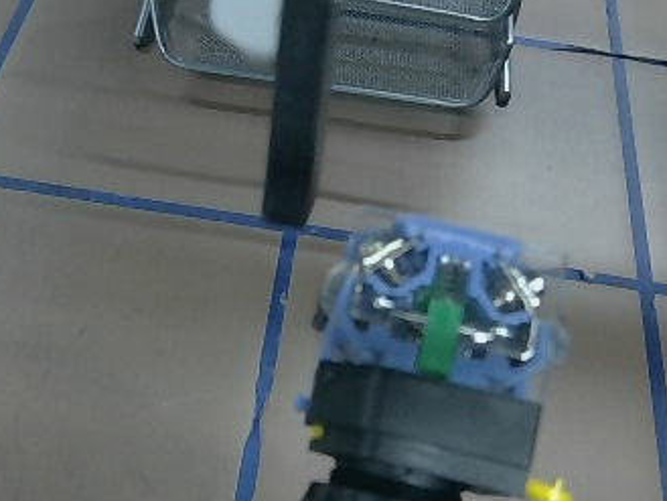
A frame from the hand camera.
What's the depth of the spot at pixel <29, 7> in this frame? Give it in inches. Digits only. 29.1
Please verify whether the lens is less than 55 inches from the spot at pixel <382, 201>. yep
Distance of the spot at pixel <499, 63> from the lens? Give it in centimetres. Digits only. 72.0
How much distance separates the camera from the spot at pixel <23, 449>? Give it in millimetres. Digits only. 505
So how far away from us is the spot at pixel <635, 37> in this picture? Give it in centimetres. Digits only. 81.4
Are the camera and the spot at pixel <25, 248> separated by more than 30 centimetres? yep
